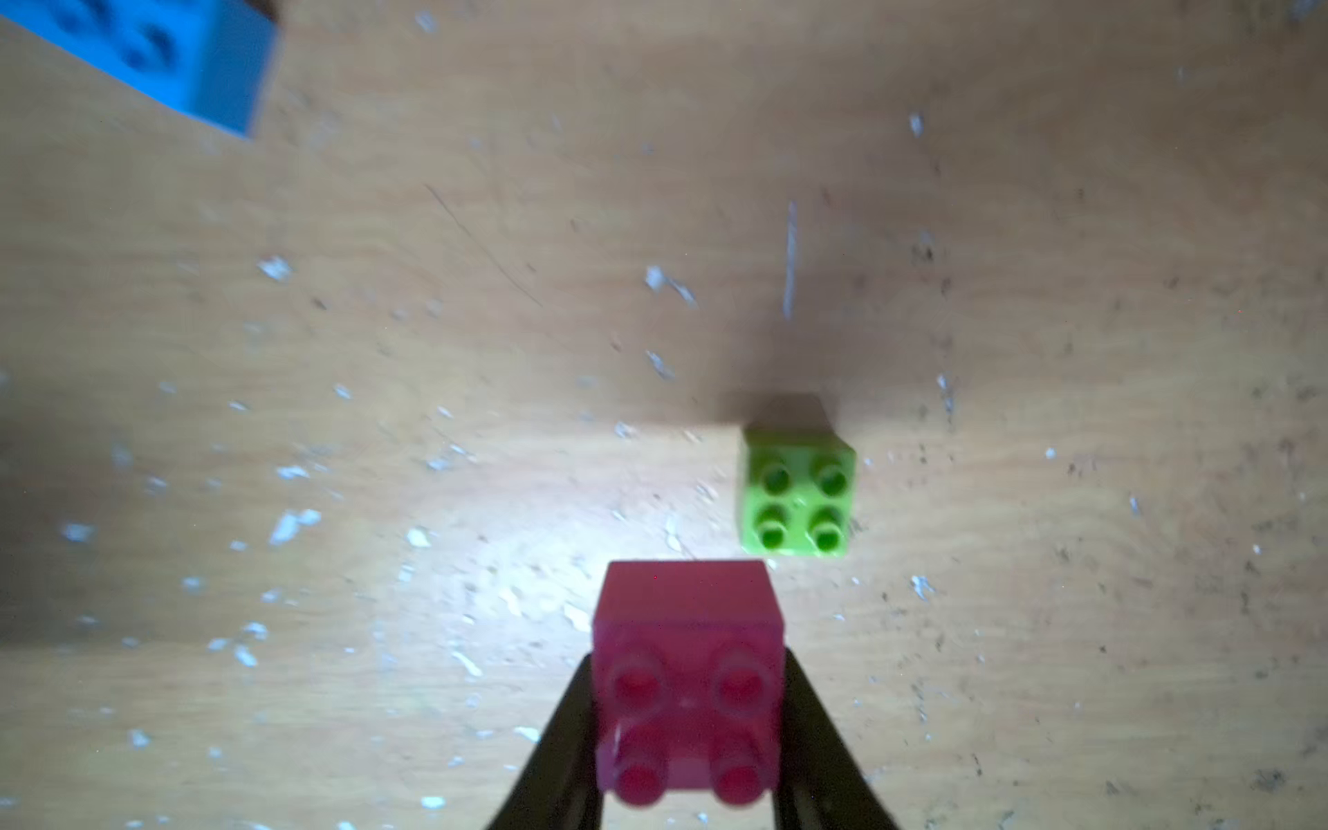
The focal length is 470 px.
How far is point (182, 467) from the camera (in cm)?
15.8
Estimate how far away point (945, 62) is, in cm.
13.4
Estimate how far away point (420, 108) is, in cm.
13.7
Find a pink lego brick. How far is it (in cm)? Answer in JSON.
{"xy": [689, 624], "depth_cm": 6.9}
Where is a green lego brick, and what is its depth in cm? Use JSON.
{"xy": [799, 468], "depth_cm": 13.5}
